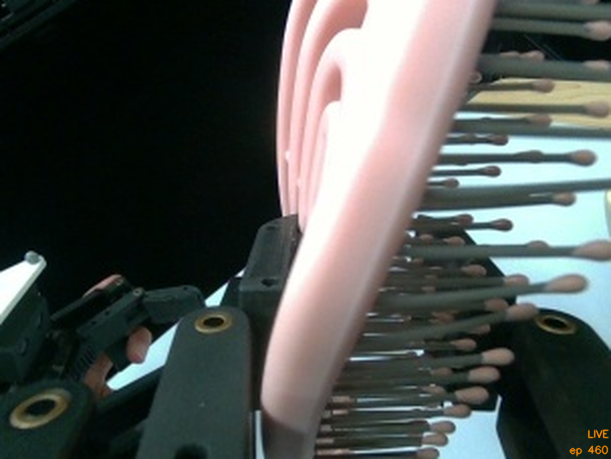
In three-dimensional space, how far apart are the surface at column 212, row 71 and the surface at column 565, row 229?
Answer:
Around 820 mm.
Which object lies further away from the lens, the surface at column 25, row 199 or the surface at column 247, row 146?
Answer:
That would be the surface at column 247, row 146.
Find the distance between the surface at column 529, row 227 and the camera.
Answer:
The camera is 331 mm from the surface at column 529, row 227.
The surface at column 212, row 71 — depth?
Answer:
About 950 mm.
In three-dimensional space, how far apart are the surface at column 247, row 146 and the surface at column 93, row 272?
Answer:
I get 445 mm.
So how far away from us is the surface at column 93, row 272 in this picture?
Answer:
Somewhere near 982 mm.
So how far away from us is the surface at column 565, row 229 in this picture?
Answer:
Estimated at 313 mm.
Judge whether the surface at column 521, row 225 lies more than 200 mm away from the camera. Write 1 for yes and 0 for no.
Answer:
1
